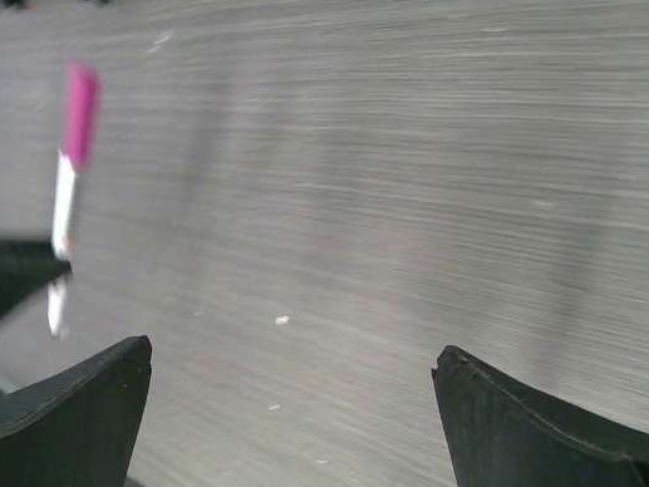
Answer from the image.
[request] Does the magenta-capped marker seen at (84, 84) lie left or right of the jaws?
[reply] left
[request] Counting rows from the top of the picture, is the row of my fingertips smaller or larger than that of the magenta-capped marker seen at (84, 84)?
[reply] larger
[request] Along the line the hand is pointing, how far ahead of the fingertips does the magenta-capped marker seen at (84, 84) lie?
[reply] 118 millimetres
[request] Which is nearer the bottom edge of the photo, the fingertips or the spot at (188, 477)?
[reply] the spot at (188, 477)
